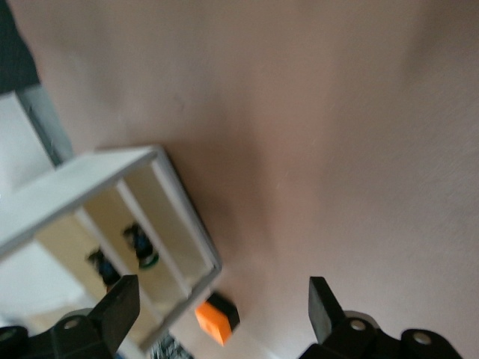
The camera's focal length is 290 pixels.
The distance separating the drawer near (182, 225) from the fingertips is 38 cm.
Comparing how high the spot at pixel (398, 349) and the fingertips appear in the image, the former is lower.
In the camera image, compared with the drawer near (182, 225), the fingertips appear lower.
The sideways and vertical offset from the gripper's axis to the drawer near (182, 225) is 10 cm to the left and 5 cm down.
